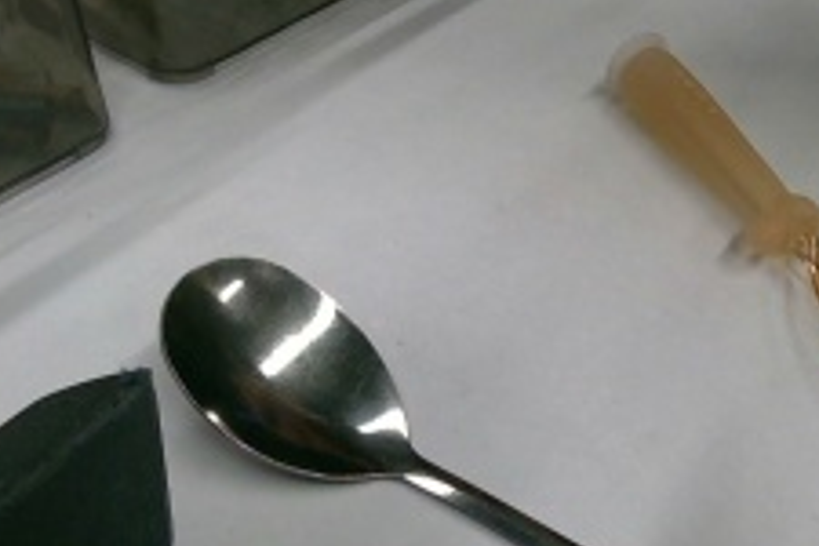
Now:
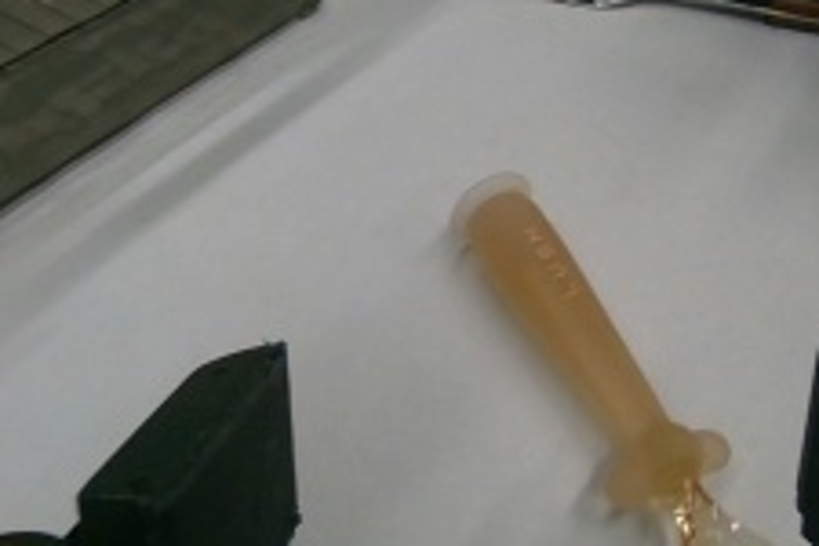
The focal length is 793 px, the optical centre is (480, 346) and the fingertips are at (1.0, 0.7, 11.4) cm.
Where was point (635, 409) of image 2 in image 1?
[764, 186]
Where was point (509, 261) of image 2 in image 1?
[657, 97]
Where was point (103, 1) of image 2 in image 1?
out of view
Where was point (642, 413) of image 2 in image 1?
[770, 188]
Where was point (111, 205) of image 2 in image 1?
[331, 53]
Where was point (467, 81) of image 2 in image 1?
out of view
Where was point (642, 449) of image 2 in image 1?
[774, 210]
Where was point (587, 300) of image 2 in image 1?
[722, 117]
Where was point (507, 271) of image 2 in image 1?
[654, 105]
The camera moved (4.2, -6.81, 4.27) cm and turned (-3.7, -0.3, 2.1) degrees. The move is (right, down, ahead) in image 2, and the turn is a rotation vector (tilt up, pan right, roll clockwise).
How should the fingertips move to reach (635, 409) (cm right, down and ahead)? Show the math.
Match in image 1: (764, 186)
Lens distortion: small
Without the rotation = (764, 186) rotated by (3.7, 0.3, -2.1) degrees = (766, 121)
Parallax in y = 121 − 409 = -288 px
Pixels from centre = 121 − 346 = -225 px
Depth = (focal length × move down − pixels from centre × move ahead) / parallax = (793 × (-6.81) − (-225) × 4.27) / (-288) = (-5400.33 − (-960.75)) / (-288) = -4439.58 / (-288) = 15.4 cm
Right of the camera = (x − centre x) × depth / focal length = (635 − 480) × 15.4 / 793 = 3.0 cm
Down from the camera = (y − centre y) × depth / focal length = (409 − 346) × 15.4 / 793 = 1.2 cm
From the fingertips = (right, down, depth) − fingertips = (3.0, 1.2, 15.4) − (1.0, 0.7, 11.4) = (2.0, 0.5, 4.0) cm
Between the fingers? no
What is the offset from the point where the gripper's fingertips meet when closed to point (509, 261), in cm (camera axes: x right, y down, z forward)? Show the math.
Match in image 1: (657, 97)
Lens distortion: small
Without the rotation = (657, 97) rotated by (3.7, 0.3, -2.1) degrees = (655, 33)
Parallax in y = 33 − 261 = -228 px
Pixels from centre = 33 − 346 = -313 px
Depth = (focal length × move down − pixels from centre × move ahead) / parallax = (793 × (-6.81) − (-313) × 4.27) / (-228) = (-5400.33 − (-1336.51)) / (-228) = -4063.82 / (-228) = 17.8 cm
Right of the camera = (x − centre x) × depth / focal length = (509 − 480) × 17.8 / 793 = 0.7 cm
Down from the camera = (y − centre y) × depth / focal length = (261 − 346) × 17.8 / 793 = -1.9 cm
From the fingertips = (right, down, depth) − fingertips = (0.7, -1.9, 17.8) − (1.0, 0.7, 11.4) = (-0.3, -2.6, 6.4) cm
Between the fingers? no
